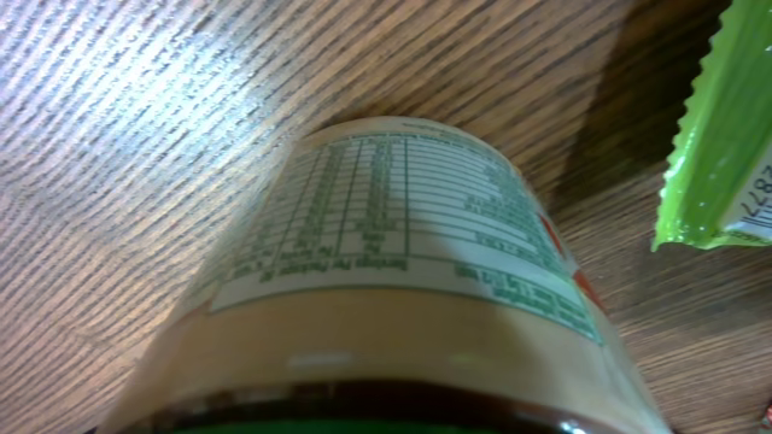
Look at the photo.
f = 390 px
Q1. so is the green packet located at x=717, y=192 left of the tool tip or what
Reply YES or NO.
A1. NO

